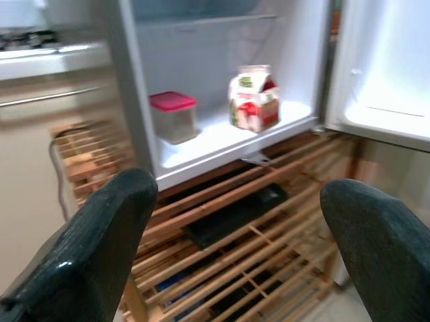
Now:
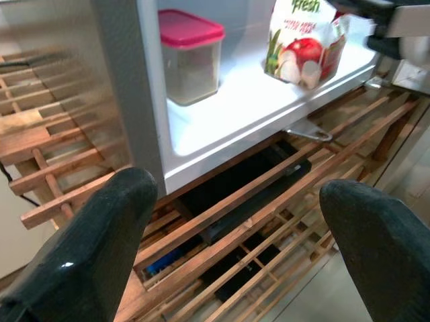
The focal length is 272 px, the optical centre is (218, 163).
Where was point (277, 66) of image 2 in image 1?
[235, 120]
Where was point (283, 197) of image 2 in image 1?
[231, 195]
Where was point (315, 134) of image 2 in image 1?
[261, 160]
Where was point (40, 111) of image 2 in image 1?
[91, 153]
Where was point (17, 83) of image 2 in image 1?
[79, 139]
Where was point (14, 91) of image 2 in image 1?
[77, 143]
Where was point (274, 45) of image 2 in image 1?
[231, 107]
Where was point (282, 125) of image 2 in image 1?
[239, 155]
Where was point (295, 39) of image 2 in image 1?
[242, 103]
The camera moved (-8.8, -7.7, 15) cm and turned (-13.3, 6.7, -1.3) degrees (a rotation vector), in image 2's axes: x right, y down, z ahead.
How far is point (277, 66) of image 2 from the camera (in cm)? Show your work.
In image 1: (235, 120)
Lens distortion: small
With the camera's turn undone = (235, 120) rotated by (13.3, -6.7, 1.3) degrees = (205, 52)
Disparity in x = 205 - 277 = -72 px
Pixels from centre = 205 - 218 = -13 px
Depth = (focal length * move right - pixels from centre * move ahead) / disparity = (272 * (-8.8) - (-13) * 15) / (-72) = (-2393.6 - (-195)) / (-72) = -2198.6 / (-72) = 30.5 cm
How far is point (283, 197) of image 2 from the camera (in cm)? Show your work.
In image 1: (231, 195)
Lens distortion: small
With the camera's turn undone = (231, 195) rotated by (13.3, -6.7, 1.3) degrees = (199, 131)
Disparity in x = 199 - 283 = -84 px
Pixels from centre = 199 - 218 = -19 px
Depth = (focal length * move right - pixels from centre * move ahead) / disparity = (272 * (-8.8) - (-19) * 15) / (-84) = (-2393.6 - (-285)) / (-84) = -2108.6 / (-84) = 25.1 cm
